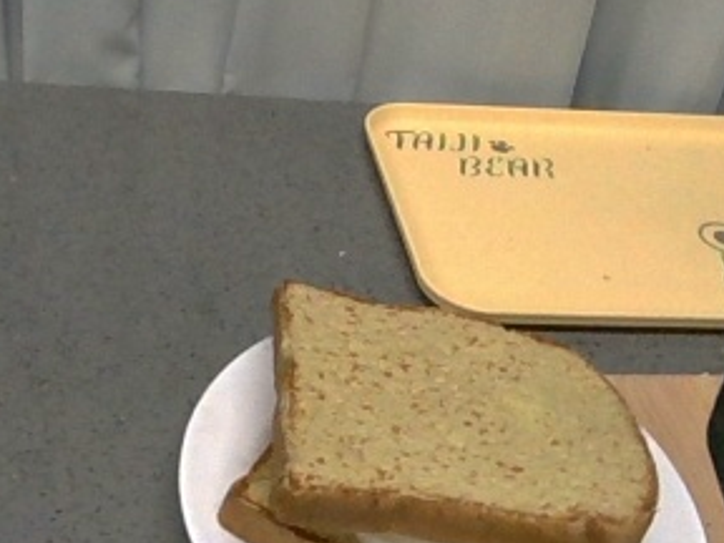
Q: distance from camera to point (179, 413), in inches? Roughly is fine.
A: 18
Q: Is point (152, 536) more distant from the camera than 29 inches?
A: no
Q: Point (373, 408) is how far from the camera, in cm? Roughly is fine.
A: 38
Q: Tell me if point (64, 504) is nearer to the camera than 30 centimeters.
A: no
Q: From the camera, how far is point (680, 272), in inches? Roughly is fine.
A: 25
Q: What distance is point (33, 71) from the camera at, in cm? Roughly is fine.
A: 69
